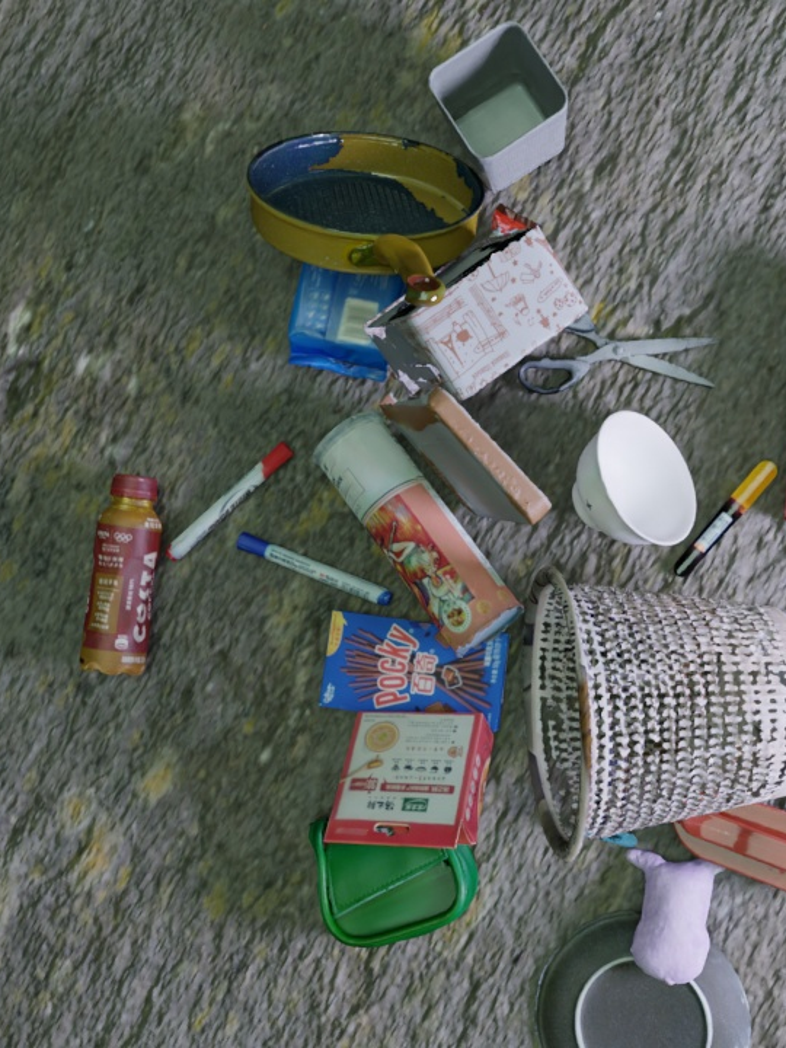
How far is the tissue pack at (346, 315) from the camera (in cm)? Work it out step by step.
Endpoints: (352, 273), (332, 372)
Real span ≈ 8.9 cm
Span in the image = √((352 - 332)² + (372 - 273)²) = 101 px
Focal length ≈ 1340 px
Depth = focal length × real span / span in the image = 1340 × 8.9 / 101 = 118.1 cm
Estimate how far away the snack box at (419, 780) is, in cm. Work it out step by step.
Endpoints: (340, 780), (486, 779)
Real span ≈ 12.1 cm
Span in the image = √((486 - 340)² + (780 - 779)²) = 146 px
Depth = focal length × real span / span in the image = 1340 × 12.1 / 146 = 111.1 cm
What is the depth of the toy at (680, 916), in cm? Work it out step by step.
Endpoints: (674, 861), (674, 985)
Real span ≈ 10.2 cm
Span in the image = 985 - 861 = 124 px
Depth = focal length × real span / span in the image = 1340 × 10.2 / 124 = 110.2 cm
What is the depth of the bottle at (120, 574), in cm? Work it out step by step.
Endpoints: (135, 475), (111, 675)
Real span ≈ 17.8 cm
Span in the image = √((135 - 111)² + (675 - 475)²) = 201 px
Depth = focal length × real span / span in the image = 1340 × 17.8 / 201 = 118.7 cm
